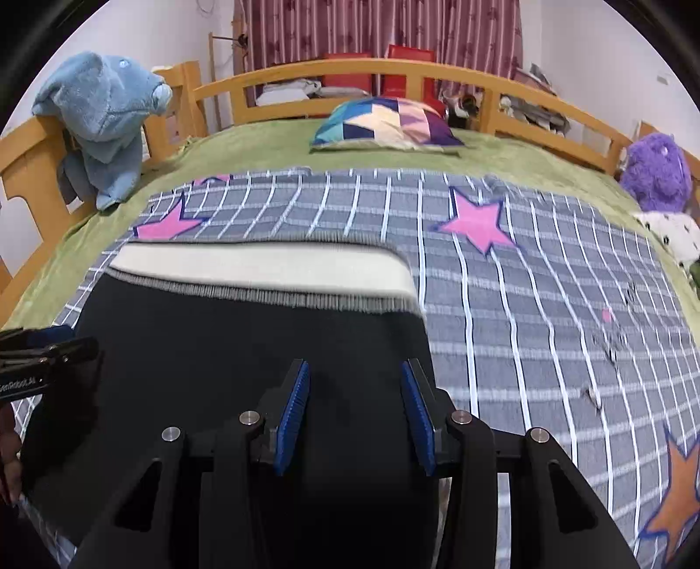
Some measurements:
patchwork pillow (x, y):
column 385, row 124
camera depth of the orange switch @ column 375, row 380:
no orange switch in view
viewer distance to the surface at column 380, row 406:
10.9 centimetres
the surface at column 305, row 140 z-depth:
63.6 centimetres
